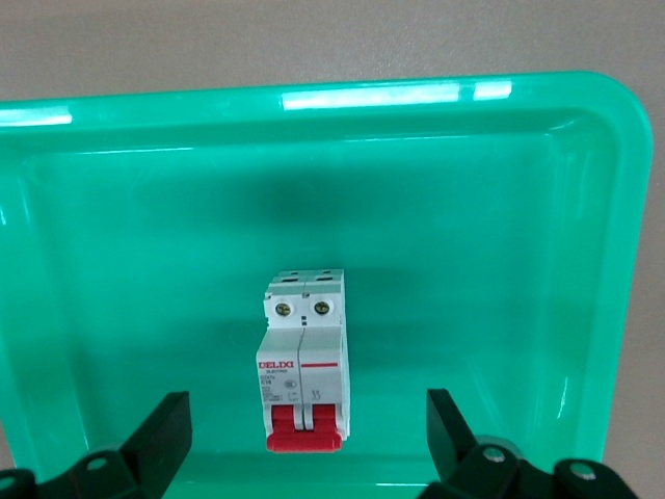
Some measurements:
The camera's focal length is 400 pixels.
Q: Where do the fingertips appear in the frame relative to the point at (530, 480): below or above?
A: above
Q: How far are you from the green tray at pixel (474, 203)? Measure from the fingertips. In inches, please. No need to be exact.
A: about 5 inches
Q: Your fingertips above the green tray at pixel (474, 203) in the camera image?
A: no
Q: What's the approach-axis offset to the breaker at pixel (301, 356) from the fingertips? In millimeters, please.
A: about 6 millimeters
